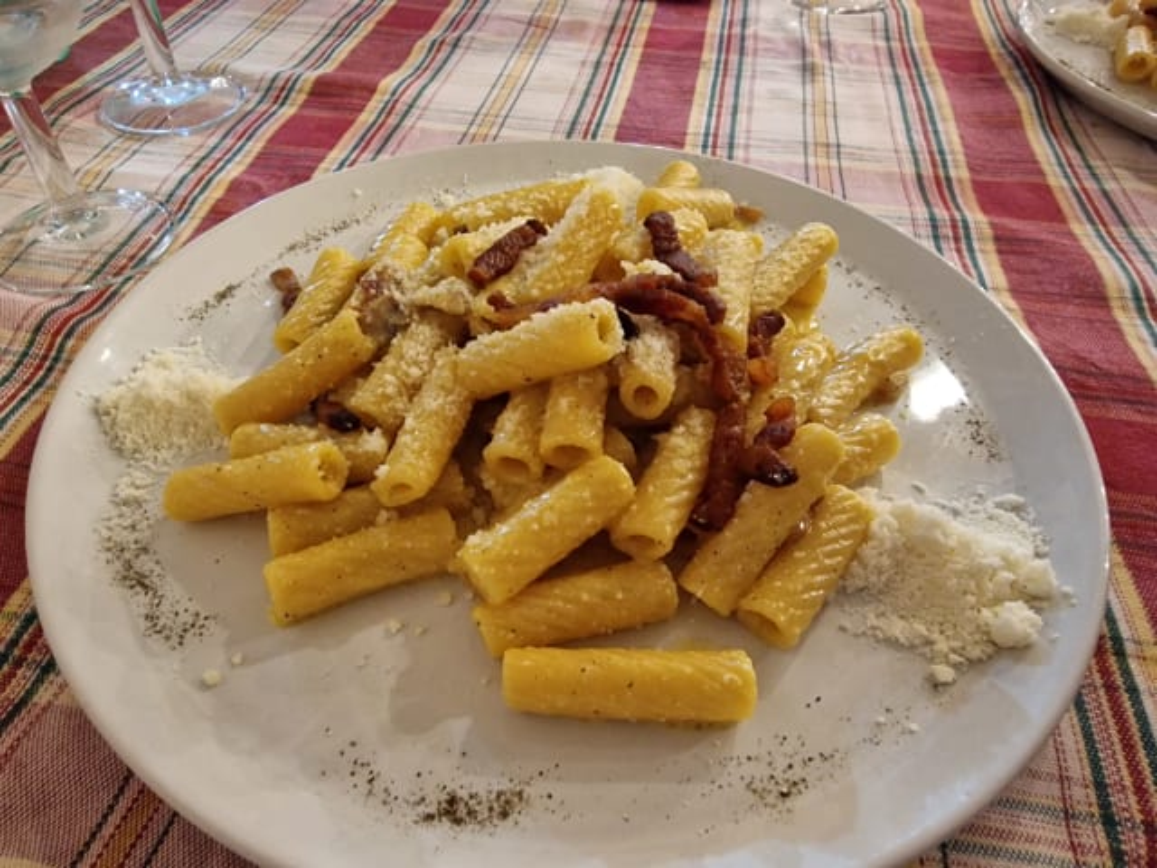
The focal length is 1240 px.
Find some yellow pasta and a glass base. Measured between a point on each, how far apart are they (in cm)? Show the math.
Yellow pasta: pixel (561, 434), depth ~ 30.1 cm
Glass base: pixel (172, 103), depth ~ 53.3 cm
Offset in the image plane ~ 22.1 cm
Depth offset = 53.3 - 30.1 = 23.2 cm
Distance = sqrt(offset in the image plane**2 + depth offset**2) = sqrt(22.1**2 + 23.2**2) = 32.0 cm
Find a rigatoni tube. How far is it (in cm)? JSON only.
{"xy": [631, 684], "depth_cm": 27.1}
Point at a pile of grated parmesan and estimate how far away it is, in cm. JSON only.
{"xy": [950, 581], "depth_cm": 28.9}
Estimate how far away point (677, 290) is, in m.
0.325
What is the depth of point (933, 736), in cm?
26.9
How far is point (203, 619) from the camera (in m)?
0.292
